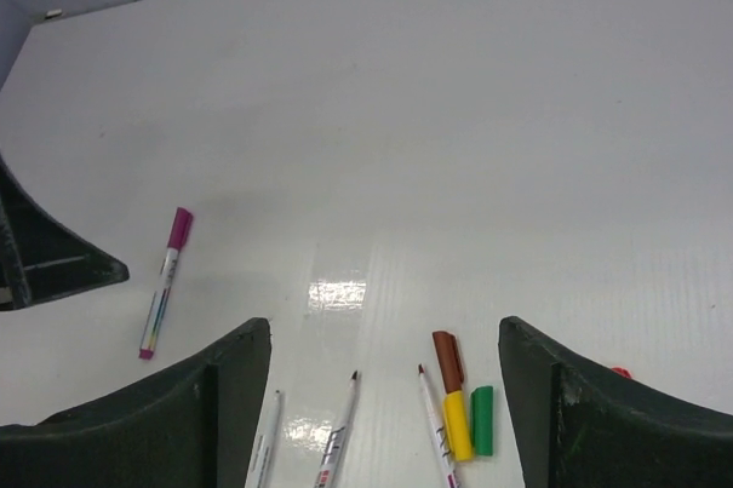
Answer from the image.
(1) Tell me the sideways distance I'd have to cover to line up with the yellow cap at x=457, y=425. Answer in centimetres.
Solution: Probably 4 centimetres to the right.
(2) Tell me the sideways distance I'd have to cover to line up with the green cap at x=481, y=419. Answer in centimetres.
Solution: Probably 6 centimetres to the right.
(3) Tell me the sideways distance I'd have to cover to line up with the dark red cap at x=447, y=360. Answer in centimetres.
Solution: Probably 4 centimetres to the right.
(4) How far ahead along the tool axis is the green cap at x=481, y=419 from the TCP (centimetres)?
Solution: Approximately 3 centimetres.
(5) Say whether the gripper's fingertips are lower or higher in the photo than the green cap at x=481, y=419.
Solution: In the photo, the gripper's fingertips appear higher than the green cap at x=481, y=419.
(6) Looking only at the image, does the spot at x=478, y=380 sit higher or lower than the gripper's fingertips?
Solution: In the image, the spot at x=478, y=380 appears lower than the gripper's fingertips.
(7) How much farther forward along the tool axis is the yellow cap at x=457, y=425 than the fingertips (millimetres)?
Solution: 32 millimetres ahead.
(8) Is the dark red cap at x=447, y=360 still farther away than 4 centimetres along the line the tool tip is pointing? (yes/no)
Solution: Yes.
